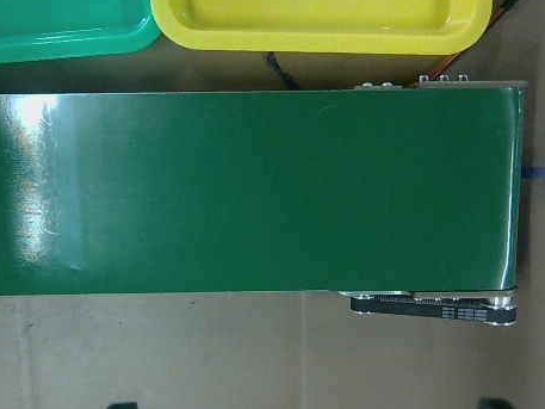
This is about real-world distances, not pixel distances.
Measure the straight-line distance from the point at (193, 99) to the point at (7, 329). No need to be exact.
Answer:
approximately 11 inches
Please report the distance between the lens and the point at (7, 329). No need to be exact.
Answer:
approximately 19 inches
So is the point at (214, 49) further from the camera than 11 inches, would you say? Reply YES or NO.
Answer:
YES
how about the point at (292, 289), is it farther than 20 inches from the camera
Reply YES or NO.
Answer:
NO
Does the camera see the point at (426, 1) at a greater distance than the point at (193, 99)? Reply YES or NO.
Answer:
YES
I'm wondering how far the point at (165, 16) is from the point at (214, 49). No need to be exact.
Answer:
approximately 2 inches
